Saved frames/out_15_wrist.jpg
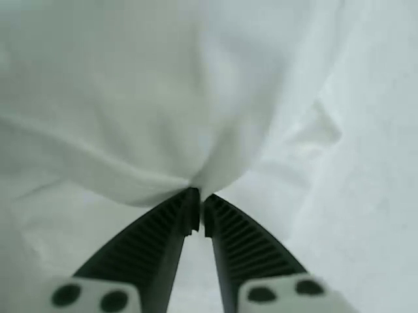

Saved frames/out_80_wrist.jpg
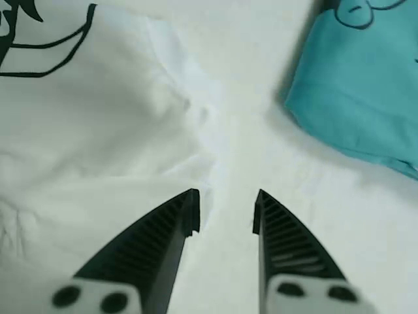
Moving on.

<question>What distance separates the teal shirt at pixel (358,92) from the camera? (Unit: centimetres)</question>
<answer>20.4 cm</answer>
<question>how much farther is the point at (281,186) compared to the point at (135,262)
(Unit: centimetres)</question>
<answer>13.6 cm</answer>
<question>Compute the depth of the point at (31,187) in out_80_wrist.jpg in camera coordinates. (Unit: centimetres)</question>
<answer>21.2 cm</answer>
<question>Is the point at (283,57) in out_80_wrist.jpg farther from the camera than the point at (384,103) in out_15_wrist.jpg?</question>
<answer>yep</answer>
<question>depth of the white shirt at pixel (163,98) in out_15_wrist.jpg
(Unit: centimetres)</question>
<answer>11.7 cm</answer>
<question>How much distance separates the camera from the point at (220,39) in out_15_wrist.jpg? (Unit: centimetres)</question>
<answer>10.8 cm</answer>
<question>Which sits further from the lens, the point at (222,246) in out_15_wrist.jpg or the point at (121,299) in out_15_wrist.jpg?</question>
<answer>the point at (222,246) in out_15_wrist.jpg</answer>
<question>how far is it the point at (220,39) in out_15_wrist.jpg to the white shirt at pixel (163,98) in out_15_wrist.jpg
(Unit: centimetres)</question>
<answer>3.1 cm</answer>
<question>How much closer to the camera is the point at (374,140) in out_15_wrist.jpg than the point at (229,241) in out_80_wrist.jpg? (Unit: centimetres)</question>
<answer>10.3 cm</answer>
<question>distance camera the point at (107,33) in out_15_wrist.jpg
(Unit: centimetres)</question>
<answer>10.8 cm</answer>
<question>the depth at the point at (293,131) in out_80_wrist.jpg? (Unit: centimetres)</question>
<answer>22.4 cm</answer>
